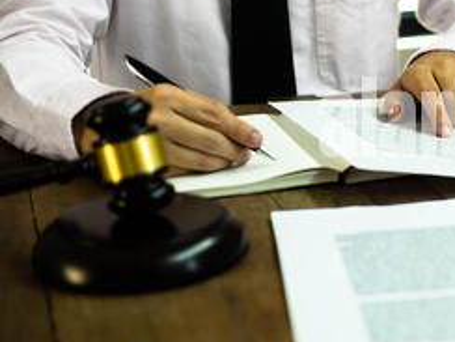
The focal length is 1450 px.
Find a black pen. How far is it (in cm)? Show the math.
Pixel: (161, 79)
Opposite edges: (125, 58), (275, 159)
Size in pixels = sqrt((275 - 125)**2 + (159 - 58)**2) = 181 px
Real size ~ 14.8 cm
Distance = focal length * real size / size in pixels = 1450 * 14.8 / 181 = 118.6 cm
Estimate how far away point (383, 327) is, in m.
0.812
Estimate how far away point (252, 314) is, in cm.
84.2
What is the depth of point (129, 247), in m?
0.865
